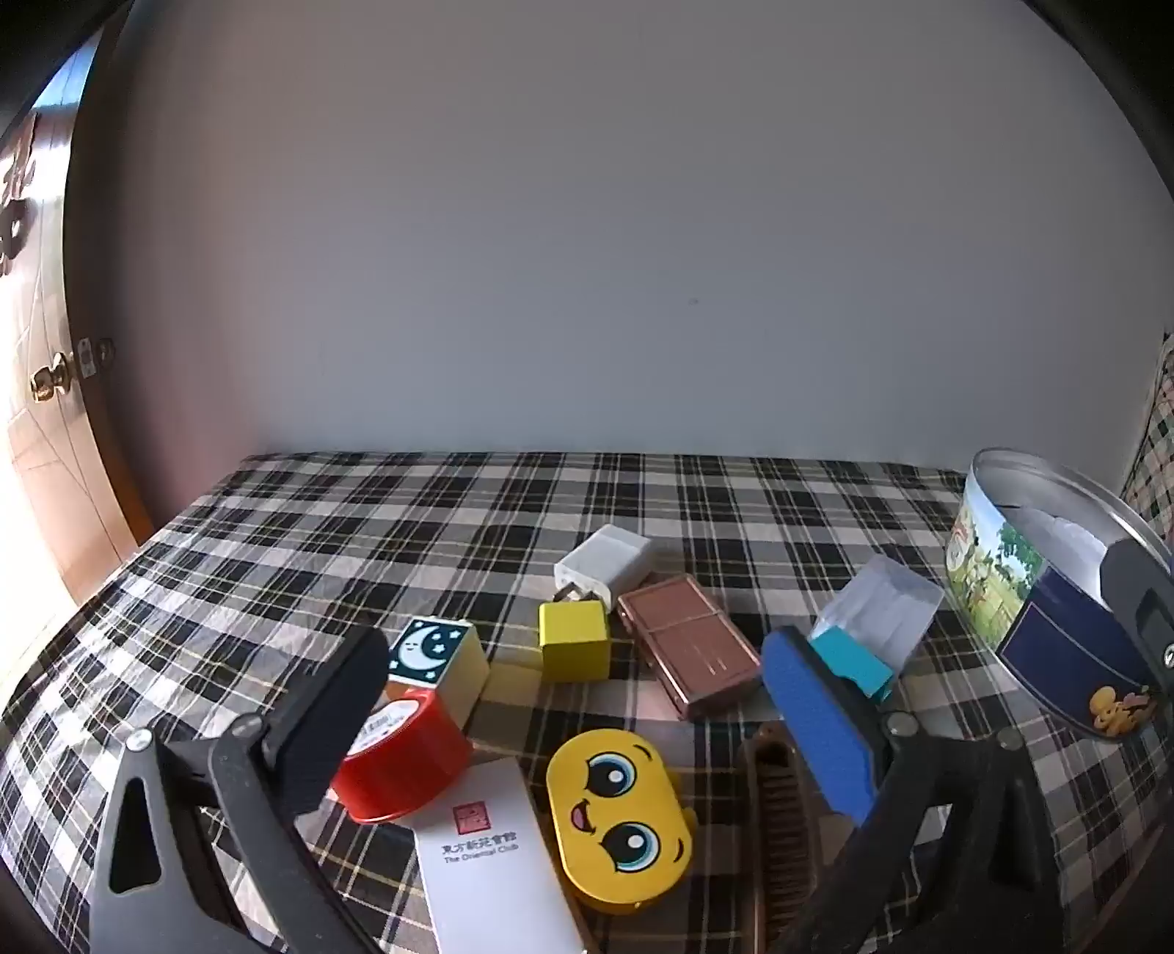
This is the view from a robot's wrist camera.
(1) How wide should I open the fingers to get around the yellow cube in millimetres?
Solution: About 29 millimeters.
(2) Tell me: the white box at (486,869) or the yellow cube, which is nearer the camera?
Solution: It looks like the white box is nearer.
